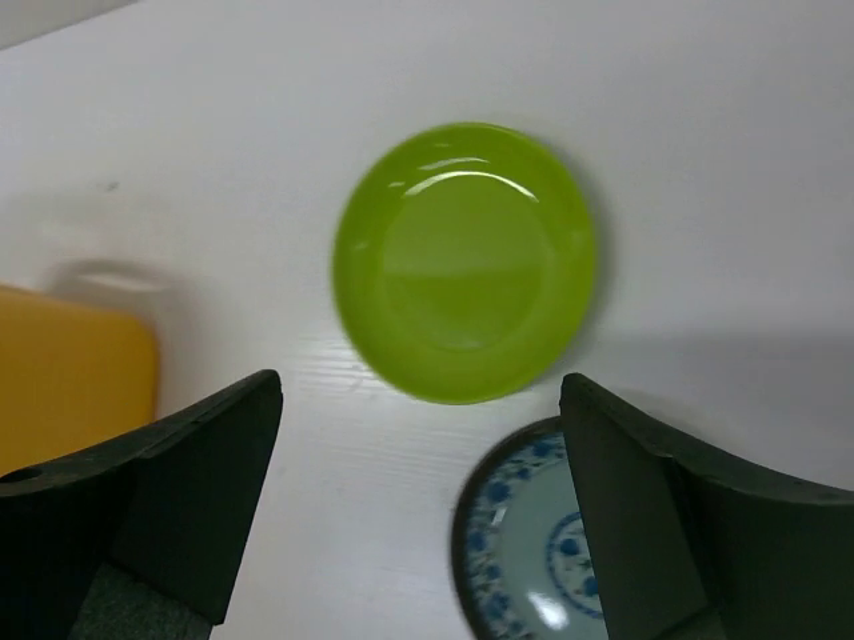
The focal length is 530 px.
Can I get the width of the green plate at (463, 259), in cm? 15.0
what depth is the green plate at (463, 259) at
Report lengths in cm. 29.0
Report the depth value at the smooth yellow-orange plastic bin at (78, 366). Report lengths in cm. 31.9
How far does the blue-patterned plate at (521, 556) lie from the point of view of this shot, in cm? 27.2
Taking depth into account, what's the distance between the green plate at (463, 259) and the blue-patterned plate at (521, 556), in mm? 161
